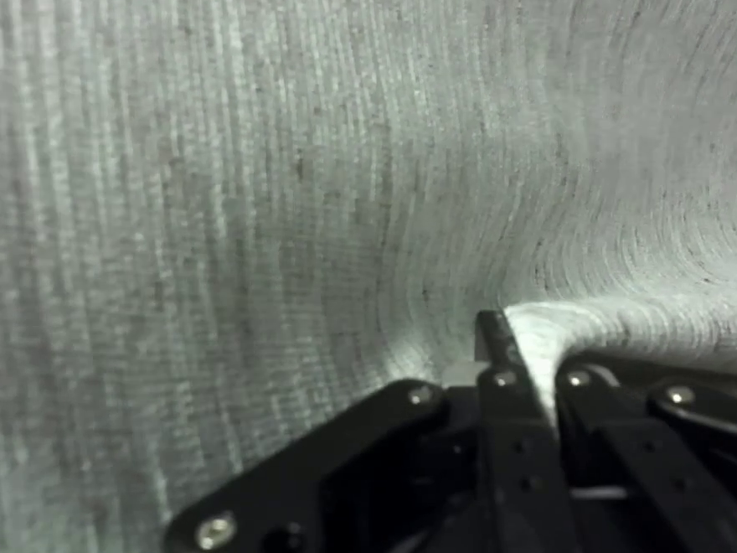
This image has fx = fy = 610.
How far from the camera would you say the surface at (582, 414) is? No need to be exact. Somewhere near 11 cm.
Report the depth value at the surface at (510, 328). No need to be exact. The surface at (510, 328) sits about 15 cm away.
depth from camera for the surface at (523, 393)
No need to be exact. Looks like 12 cm.
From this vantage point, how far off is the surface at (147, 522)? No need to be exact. 13 cm, roughly.
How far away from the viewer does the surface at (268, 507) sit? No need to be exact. Its depth is about 9 cm.
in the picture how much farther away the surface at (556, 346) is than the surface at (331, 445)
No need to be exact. It's 4 cm farther away.
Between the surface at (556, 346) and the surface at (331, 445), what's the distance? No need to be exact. Best guess: 7 cm.
